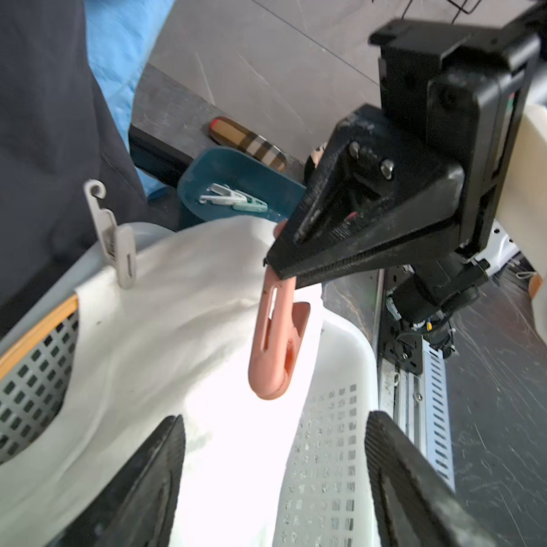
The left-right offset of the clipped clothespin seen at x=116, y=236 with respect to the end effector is 10.4 cm to the left.
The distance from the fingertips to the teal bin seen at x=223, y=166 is 43.7 cm.
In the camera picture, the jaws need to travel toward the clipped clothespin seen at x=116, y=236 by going up.
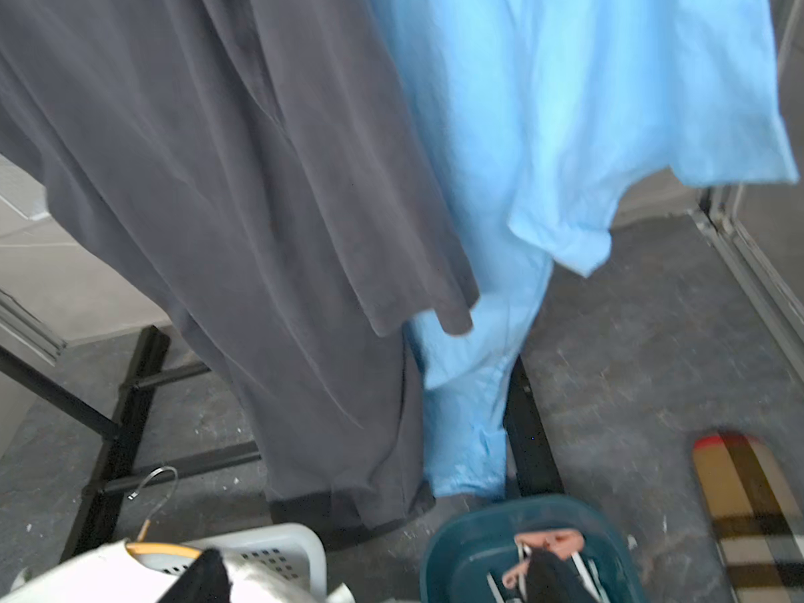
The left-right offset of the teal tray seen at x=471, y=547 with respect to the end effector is 8.0 cm to the right.
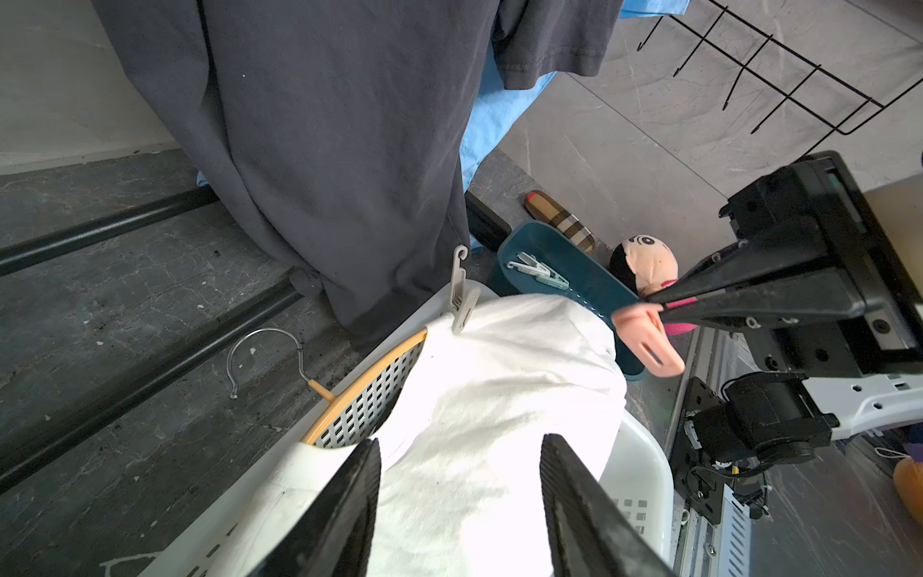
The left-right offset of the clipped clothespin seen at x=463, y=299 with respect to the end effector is 0.2 cm to the right.
